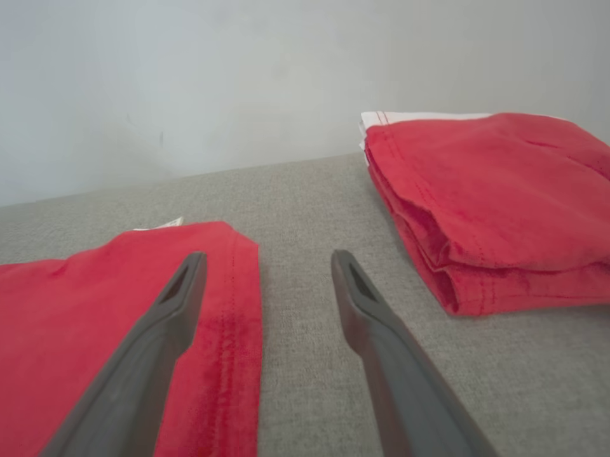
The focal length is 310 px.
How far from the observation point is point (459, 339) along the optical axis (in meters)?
0.139

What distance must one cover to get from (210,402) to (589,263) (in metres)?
0.164

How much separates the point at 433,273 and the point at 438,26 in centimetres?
37.1

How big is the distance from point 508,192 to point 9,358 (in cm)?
25.4

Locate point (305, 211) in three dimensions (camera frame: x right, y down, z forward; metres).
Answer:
(0.000, -0.012, 0.228)

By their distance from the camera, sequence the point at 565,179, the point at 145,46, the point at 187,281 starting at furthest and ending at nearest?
the point at 145,46
the point at 565,179
the point at 187,281

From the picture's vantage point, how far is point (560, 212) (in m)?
0.147

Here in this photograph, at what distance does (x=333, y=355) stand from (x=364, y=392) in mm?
20

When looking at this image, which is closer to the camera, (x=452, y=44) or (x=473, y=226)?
(x=473, y=226)

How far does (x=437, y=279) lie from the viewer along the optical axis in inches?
6.19

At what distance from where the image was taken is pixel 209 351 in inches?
4.90

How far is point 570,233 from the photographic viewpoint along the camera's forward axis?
0.137m

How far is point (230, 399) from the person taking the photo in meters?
0.113

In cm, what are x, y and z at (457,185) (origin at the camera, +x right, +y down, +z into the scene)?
(7.9, -2.2, 17.1)

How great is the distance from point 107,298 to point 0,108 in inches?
17.15

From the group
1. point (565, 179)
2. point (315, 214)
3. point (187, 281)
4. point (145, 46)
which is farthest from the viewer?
point (145, 46)

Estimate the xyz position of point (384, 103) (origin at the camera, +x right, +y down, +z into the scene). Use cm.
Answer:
(10.6, -16.9, 44.4)

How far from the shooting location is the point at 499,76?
43.9 centimetres

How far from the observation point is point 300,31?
1.273ft

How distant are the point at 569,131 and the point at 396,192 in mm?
134

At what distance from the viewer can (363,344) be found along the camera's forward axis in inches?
3.12

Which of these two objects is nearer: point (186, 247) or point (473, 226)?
point (473, 226)

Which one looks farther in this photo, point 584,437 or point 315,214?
point 315,214
